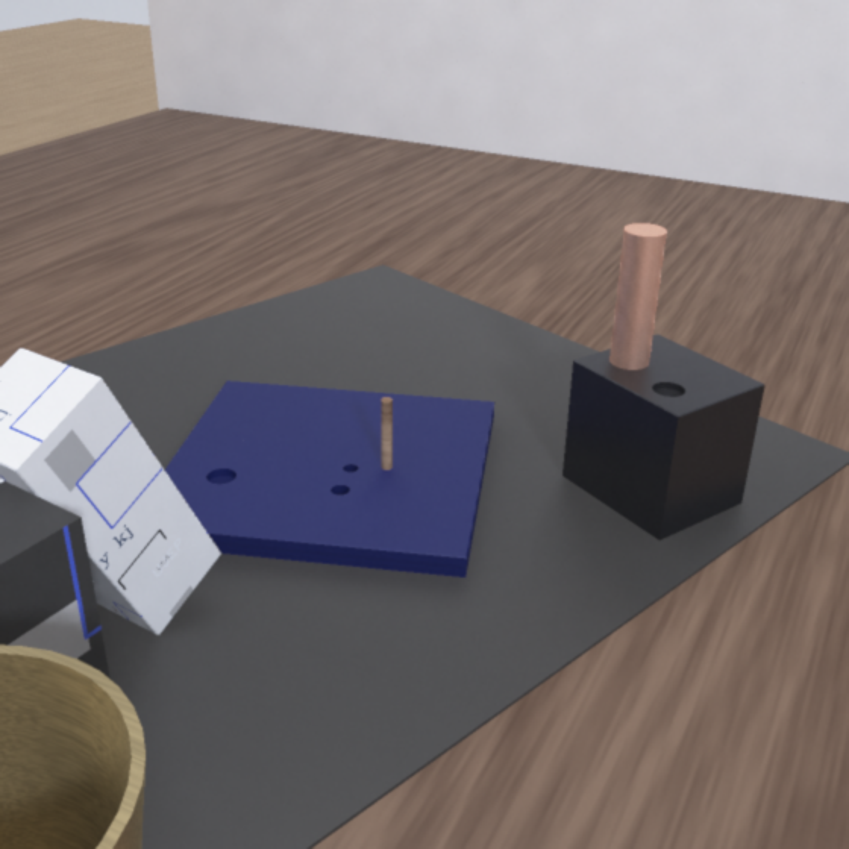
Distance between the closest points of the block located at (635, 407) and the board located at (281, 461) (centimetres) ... 3.9
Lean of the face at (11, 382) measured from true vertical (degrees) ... 65
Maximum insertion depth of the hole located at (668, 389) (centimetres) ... 0.3
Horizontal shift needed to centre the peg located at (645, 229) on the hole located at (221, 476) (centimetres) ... 19.2
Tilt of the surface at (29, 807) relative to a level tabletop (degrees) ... 82
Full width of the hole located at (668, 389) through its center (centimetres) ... 1.5
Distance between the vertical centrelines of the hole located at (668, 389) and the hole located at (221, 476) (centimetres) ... 20.4
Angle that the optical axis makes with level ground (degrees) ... 29
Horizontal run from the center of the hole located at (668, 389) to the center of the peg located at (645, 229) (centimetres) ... 3.1
